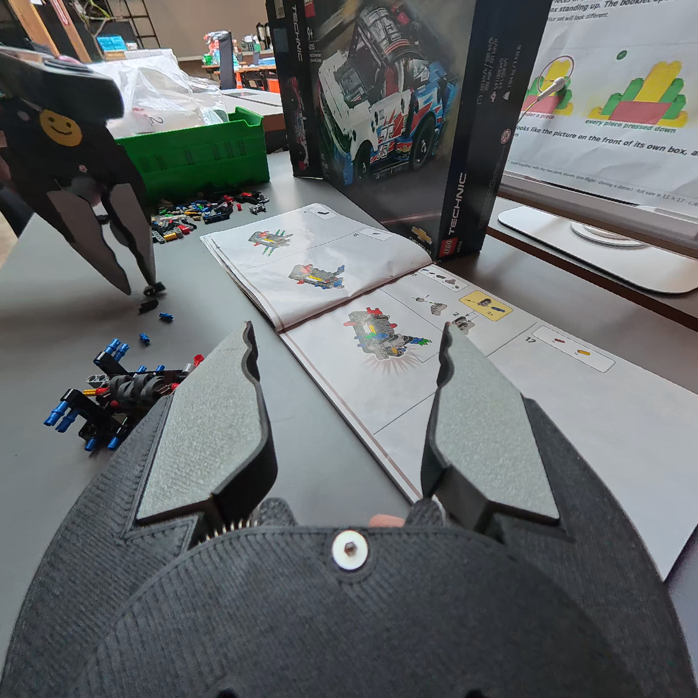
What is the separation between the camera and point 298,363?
24.3cm

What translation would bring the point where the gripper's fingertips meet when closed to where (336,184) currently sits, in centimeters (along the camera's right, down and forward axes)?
(-2.3, -28.6, 37.9)

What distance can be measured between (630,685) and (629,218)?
1.035 feet

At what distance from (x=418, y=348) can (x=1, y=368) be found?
14.39 inches

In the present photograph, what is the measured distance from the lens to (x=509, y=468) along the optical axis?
0.068 meters

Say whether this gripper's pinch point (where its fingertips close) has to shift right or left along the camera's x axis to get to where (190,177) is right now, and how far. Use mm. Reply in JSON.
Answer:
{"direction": "left", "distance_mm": 285}

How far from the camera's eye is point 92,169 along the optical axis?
0.869 feet

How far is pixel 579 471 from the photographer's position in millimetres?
67

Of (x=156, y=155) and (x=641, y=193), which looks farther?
(x=156, y=155)

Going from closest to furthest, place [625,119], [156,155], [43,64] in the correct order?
[43,64]
[625,119]
[156,155]

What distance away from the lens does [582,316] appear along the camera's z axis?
0.859 ft

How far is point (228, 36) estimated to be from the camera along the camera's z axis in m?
2.466

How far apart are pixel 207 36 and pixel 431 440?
7.416 metres

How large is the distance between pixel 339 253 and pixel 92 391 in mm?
268

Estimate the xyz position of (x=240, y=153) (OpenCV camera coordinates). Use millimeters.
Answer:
(-199, -358, 536)

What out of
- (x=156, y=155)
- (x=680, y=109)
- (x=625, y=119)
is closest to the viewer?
(x=680, y=109)

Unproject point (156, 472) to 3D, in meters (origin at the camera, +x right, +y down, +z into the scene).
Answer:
(-0.044, 0.028, 0.066)

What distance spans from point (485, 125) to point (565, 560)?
31.3 cm

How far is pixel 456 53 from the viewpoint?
225mm

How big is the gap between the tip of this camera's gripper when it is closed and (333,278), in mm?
176

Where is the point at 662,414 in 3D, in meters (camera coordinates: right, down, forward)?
(0.200, 0.042, 0.187)

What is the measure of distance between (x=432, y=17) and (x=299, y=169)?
0.405m

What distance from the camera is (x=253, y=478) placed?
0.068 metres

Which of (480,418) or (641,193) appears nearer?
(480,418)

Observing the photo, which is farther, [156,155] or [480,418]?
[156,155]

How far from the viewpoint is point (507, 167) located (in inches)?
12.36

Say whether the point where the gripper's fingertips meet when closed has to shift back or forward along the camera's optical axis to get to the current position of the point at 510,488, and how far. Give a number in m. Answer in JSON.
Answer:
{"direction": "back", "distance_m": 0.089}
